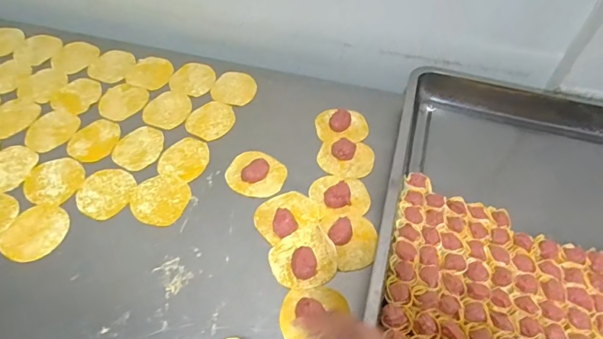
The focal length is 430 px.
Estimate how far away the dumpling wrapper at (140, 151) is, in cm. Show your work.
Opposite edges: (113, 161), (162, 132)
Real size ≈ 8.9 cm
Apparent size = √((162 - 113)² + (161 - 132)²) = 57 px
Distance = focal length × real size / apparent size = 430 × 8.9 / 57 = 67.1 cm
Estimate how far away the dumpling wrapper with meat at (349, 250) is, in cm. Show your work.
Opposite edges: (321, 226), (374, 227)
Real size ≈ 7.1 cm
Apparent size = √((374 - 321)² + (227 - 226)²) = 53 px
Distance = focal length × real size / apparent size = 430 × 7.1 / 53 = 57.6 cm
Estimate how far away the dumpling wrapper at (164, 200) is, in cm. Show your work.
Opposite edges: (130, 200), (190, 200)
Real size ≈ 8.5 cm
Apparent size = 190 - 130 = 60 px
Distance = focal length × real size / apparent size = 430 × 8.5 / 60 = 60.9 cm
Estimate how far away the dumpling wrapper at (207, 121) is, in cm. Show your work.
Opposite edges: (185, 121), (235, 121)
Real size ≈ 8.2 cm
Apparent size = 235 - 185 = 50 px
Distance = focal length × real size / apparent size = 430 × 8.2 / 50 = 70.5 cm
